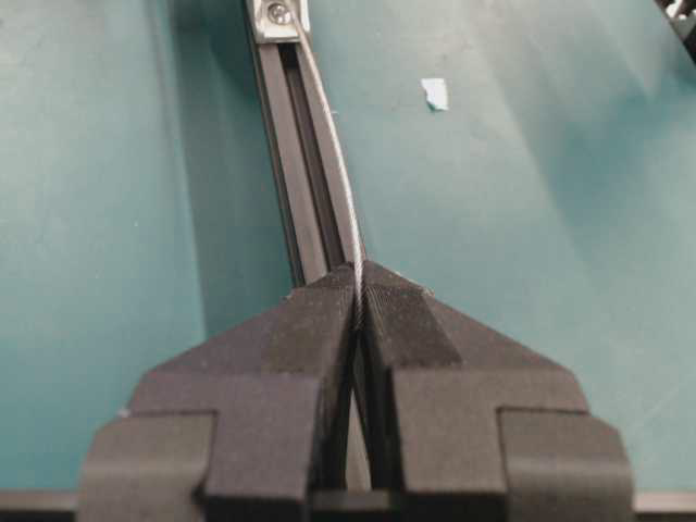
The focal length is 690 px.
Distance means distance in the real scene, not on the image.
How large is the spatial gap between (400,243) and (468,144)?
5.9cm

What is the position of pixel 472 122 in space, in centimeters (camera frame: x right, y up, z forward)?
(5.6, 5.5, 28.5)

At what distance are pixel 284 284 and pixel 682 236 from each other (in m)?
0.159

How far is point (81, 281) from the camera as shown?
0.220m

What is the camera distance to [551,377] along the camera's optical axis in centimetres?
6.5

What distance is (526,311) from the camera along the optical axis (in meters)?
0.130

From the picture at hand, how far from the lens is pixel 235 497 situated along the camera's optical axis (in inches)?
2.14

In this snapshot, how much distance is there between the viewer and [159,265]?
227 mm

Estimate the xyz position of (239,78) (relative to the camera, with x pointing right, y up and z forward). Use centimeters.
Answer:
(-3.8, 7.1, 27.6)

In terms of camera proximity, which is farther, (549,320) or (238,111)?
(238,111)

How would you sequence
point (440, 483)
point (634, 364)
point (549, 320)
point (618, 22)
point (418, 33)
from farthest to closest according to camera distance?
1. point (618, 22)
2. point (418, 33)
3. point (549, 320)
4. point (634, 364)
5. point (440, 483)

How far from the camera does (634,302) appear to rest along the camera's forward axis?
0.822 ft

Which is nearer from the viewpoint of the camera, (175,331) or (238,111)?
(175,331)

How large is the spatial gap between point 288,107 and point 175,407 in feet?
0.570

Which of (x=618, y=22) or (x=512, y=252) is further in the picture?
(x=618, y=22)

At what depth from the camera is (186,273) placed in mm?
227

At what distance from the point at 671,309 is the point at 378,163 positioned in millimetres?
120

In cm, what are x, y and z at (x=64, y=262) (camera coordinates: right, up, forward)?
(-8.7, -0.2, 22.2)

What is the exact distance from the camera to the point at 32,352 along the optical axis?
0.360ft

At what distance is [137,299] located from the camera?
220mm

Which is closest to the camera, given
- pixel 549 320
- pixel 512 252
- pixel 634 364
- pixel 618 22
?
pixel 634 364

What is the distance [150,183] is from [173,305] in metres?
0.108

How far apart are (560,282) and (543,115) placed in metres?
0.082
